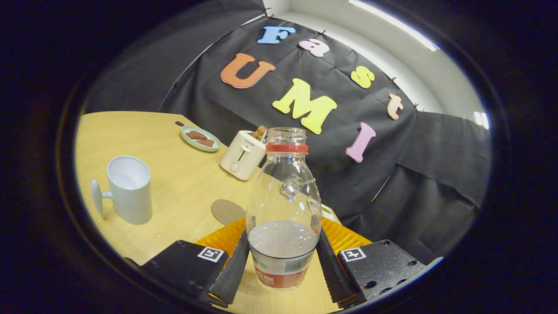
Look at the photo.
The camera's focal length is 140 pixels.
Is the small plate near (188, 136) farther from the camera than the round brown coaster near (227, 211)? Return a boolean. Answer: True
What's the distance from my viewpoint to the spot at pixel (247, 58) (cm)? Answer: 66.7 centimeters
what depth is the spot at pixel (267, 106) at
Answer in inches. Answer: 29.4 inches
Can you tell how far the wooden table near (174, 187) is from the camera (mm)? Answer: 249 millimeters
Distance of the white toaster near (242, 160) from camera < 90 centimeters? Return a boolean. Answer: True
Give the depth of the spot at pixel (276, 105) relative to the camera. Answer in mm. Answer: 752 millimeters
